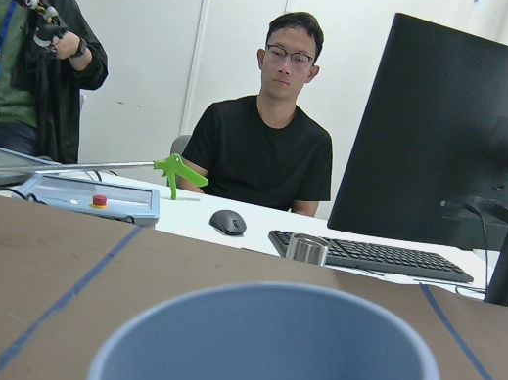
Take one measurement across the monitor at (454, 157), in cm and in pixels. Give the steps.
Actual size ≈ 30.9 cm
Edge pixels: (427, 242), (492, 41)
Apparent size = √((492 - 427)² + (242 - 41)²) = 211 px
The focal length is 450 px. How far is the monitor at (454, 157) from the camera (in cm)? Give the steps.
Distance = focal length · actual size / apparent size = 450 · 30.9 / 211 = 65.9 cm
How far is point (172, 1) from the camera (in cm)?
236.2
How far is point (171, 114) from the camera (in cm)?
250.3
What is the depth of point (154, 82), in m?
2.468
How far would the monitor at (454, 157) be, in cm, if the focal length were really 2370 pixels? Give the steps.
Distance = focal length · actual size / apparent size = 2370 · 30.9 / 211 = 347.1 cm
